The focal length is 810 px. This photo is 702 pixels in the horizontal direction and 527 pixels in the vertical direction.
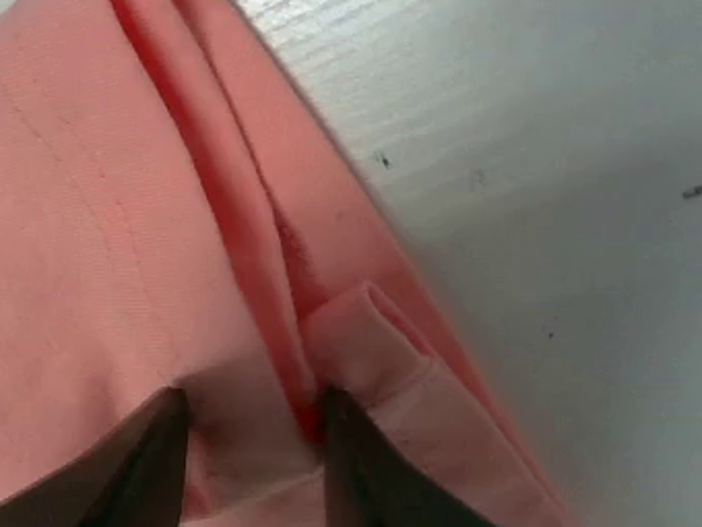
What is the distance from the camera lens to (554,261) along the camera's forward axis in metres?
0.145

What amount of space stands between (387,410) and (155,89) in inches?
2.78

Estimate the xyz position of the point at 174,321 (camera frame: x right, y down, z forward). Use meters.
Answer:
(-0.034, 0.011, 0.151)

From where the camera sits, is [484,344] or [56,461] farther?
[56,461]

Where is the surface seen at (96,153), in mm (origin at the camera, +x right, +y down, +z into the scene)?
(-47, -20, 148)

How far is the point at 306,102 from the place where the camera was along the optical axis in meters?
0.141

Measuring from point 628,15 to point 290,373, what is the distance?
0.081m

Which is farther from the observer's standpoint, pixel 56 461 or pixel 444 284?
pixel 56 461

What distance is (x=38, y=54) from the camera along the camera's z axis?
0.469 ft

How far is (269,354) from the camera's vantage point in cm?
14.6

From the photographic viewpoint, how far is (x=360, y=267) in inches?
5.76

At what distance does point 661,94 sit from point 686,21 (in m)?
0.011

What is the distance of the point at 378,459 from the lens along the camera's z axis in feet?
0.346

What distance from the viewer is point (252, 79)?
0.140 meters

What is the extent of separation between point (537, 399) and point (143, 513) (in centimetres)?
8.3

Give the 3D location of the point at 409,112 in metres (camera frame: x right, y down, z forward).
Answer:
(0.010, -0.025, 0.140)

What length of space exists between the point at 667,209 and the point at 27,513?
4.31 inches

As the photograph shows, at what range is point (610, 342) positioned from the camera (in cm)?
14.8

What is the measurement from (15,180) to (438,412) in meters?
0.092

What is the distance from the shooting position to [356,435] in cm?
11.7

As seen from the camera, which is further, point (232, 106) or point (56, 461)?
point (56, 461)
